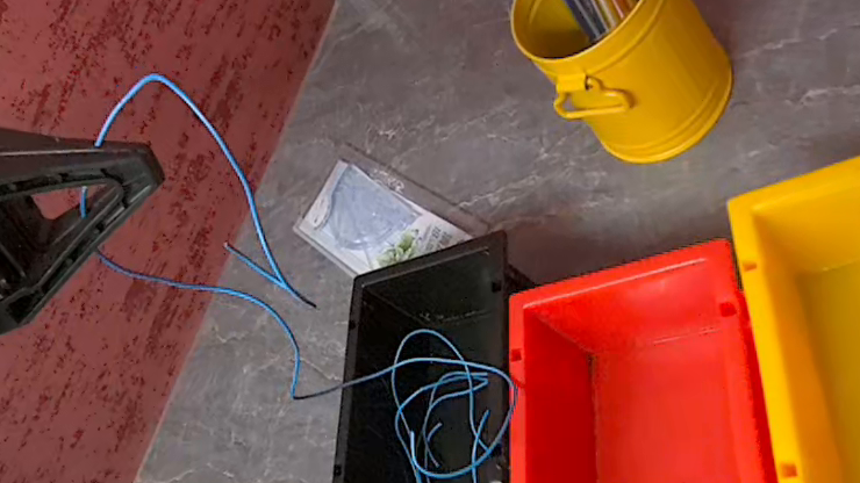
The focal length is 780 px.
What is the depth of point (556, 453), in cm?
41.9
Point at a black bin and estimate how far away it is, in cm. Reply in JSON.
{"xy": [446, 292], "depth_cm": 52.0}
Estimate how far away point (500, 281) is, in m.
0.449
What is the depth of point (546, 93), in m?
0.589
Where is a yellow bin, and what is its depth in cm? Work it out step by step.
Position in the image: (640, 84)
Edge pixels: (554, 83), (692, 2)
Size in the image = √((692 - 554)² + (83 - 2)²) = 160 px
Real size ≈ 8.7 cm
Distance from the camera = focal length × real size / size in the image = 780 × 8.7 / 160 = 42.4 cm
